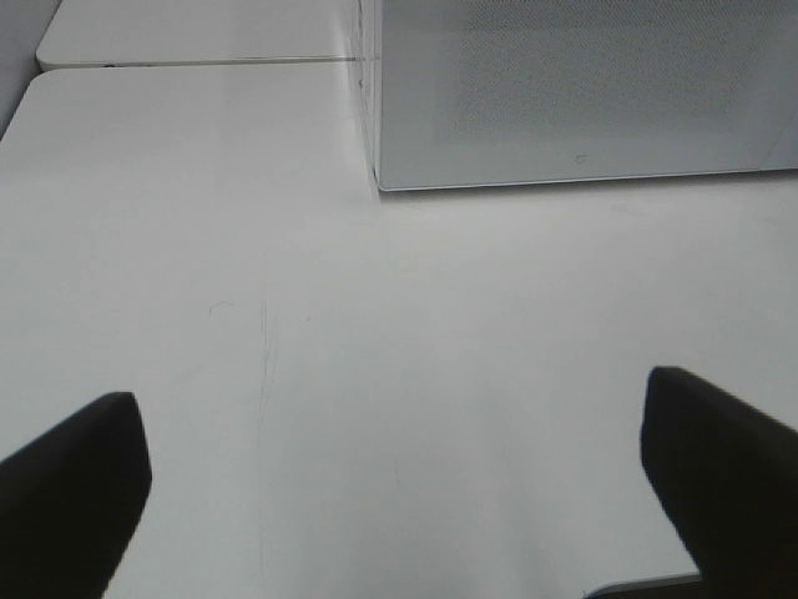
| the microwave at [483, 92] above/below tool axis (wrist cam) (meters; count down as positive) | -0.034 |
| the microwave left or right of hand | right |
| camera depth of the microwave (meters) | 0.463 |
